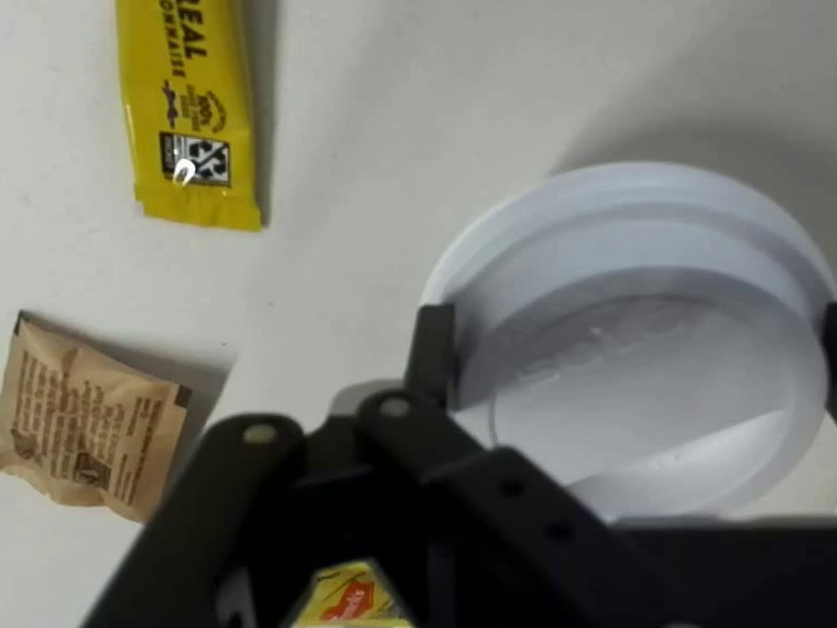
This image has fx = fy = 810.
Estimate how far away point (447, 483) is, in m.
0.094
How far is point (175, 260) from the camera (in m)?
0.196
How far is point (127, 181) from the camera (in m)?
0.184
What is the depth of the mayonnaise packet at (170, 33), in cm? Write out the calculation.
Actual size ≈ 2.5 cm
Edges: (117, 37), (243, 28)
Size in pixels = sqrt((243 - 117)^2 + (37 - 28)^2) = 126 px
Distance from the camera = focal length * actual size / size in pixels = 810 * 2.5 / 126 = 16.1 cm
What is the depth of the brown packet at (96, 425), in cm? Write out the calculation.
Actual size ≈ 4.8 cm
Edges: (0, 393), (175, 453)
Size in pixels = sqrt((175 - 0)^2 + (453 - 393)^2) = 185 px
Distance from the camera = focal length * actual size / size in pixels = 810 * 4.8 / 185 = 21.0 cm
